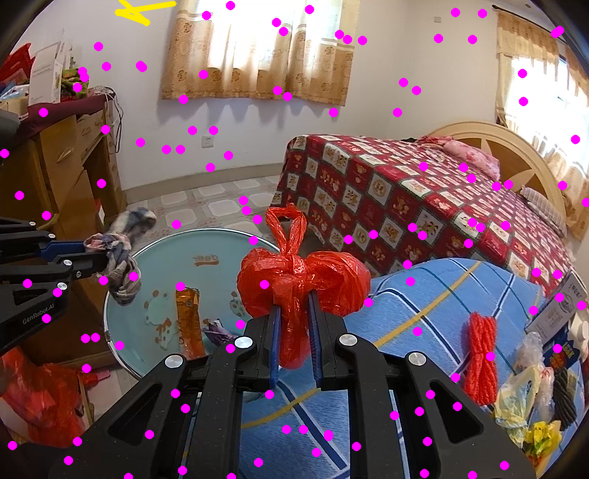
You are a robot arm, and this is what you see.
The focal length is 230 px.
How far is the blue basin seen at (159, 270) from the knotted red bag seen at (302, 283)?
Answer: approximately 10 in
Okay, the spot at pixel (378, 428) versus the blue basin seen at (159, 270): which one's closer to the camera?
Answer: the spot at pixel (378, 428)
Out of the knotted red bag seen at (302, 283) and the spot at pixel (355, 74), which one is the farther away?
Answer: the spot at pixel (355, 74)
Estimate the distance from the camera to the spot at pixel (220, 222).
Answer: approximately 52 in
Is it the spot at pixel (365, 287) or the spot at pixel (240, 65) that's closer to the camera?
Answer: the spot at pixel (365, 287)
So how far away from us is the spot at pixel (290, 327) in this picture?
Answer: approximately 4 in
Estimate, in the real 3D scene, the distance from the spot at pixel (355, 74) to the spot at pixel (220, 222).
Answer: approximately 74 in
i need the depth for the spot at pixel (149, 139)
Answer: approximately 47 in
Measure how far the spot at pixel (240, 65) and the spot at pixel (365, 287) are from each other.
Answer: approximately 64 in
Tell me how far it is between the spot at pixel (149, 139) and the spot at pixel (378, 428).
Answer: approximately 66 in
